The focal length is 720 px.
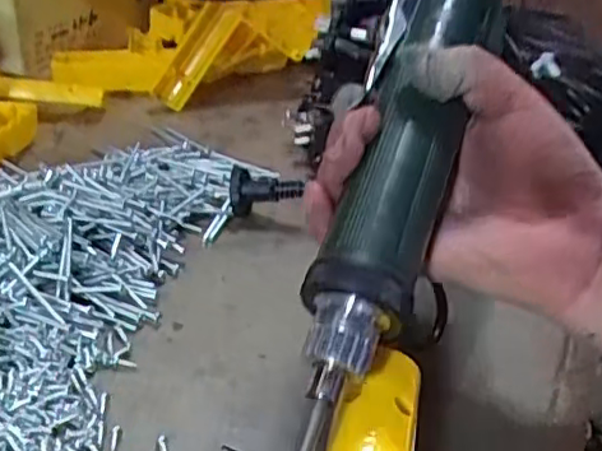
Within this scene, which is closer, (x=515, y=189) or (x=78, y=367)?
(x=515, y=189)

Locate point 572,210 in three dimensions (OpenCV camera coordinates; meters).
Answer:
(0.104, -0.006, 0.286)

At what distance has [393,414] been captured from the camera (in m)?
0.28

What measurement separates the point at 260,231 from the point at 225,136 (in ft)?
0.56

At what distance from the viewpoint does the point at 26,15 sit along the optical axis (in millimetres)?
658

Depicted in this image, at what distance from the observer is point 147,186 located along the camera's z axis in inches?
19.41

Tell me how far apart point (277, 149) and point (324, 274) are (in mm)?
355

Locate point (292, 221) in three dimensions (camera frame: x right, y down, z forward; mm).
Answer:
(-6, -3, 490)

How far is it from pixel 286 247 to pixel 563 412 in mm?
194

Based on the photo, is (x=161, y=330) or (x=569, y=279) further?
(x=161, y=330)

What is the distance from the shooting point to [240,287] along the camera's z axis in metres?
0.43

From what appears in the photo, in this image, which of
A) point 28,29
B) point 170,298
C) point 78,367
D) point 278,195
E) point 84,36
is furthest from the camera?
point 84,36

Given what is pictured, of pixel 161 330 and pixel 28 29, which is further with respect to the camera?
pixel 28 29

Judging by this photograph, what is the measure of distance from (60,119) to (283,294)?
306 millimetres

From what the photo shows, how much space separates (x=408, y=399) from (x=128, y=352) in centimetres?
15.8

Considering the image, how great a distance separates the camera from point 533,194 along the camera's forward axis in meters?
0.28

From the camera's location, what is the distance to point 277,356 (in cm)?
38.0

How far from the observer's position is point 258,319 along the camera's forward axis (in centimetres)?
40.4

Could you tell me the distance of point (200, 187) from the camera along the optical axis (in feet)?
1.65

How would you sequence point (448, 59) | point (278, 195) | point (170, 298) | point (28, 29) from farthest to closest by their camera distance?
point (28, 29) > point (278, 195) > point (170, 298) > point (448, 59)

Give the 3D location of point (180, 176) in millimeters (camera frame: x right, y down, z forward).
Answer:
(-87, -35, 512)

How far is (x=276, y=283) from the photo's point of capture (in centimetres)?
43.8

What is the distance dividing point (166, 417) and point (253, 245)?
0.515ft
